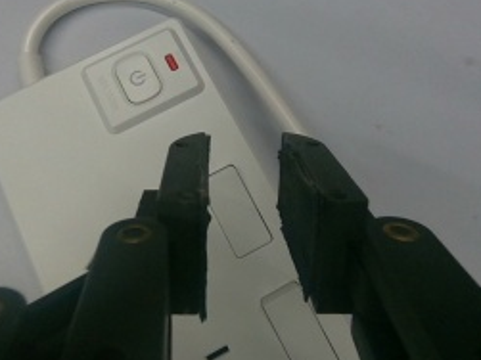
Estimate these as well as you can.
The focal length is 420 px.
Q: Could the gripper sweep through the whole left half of the photo and hit the power strip?
A: yes
Q: If the power strip were knocked straight sideways toward the farther of the photo's left and right edges, which edge would it head for, left or right?
A: right
Q: Is the power button @ x=138, y=81 less or more of a hazard to an arm working on the right side of the view than to one on the left?
A: less
